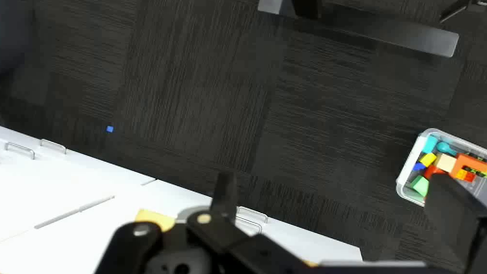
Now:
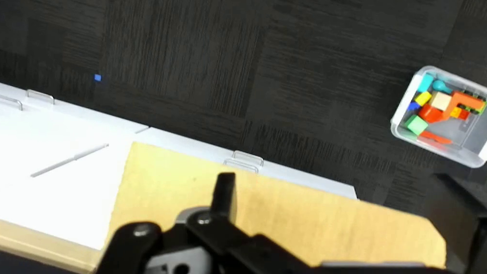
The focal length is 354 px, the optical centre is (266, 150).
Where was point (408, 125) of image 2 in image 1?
[414, 185]
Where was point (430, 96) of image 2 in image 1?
[435, 157]
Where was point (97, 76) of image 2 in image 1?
[109, 128]
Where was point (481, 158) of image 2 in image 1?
out of view
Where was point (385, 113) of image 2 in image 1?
[390, 173]
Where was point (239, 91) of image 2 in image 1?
[246, 147]
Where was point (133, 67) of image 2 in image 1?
[145, 120]
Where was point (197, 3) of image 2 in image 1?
[210, 63]
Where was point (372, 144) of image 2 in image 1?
[378, 204]
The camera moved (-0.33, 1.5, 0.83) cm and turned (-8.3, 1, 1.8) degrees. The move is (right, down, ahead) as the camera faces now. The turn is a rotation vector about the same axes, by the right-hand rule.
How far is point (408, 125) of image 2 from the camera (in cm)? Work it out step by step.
Match in image 1: (414, 185)
Lens distortion: small
With the camera's turn undone = (414, 185) rotated by (8.3, -1, -1.8) degrees = (407, 129)
Shift in y = 129 - 125 = 4 px, too small to triangulate
Depth ~ 127.0 cm
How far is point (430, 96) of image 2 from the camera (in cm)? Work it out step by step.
Match in image 1: (435, 157)
Lens distortion: small
With the camera's turn undone = (435, 157) rotated by (8.3, -1, -1.8) degrees = (428, 100)
Shift in y = 100 - 96 = 4 px, too small to triangulate
Depth ~ 123.9 cm
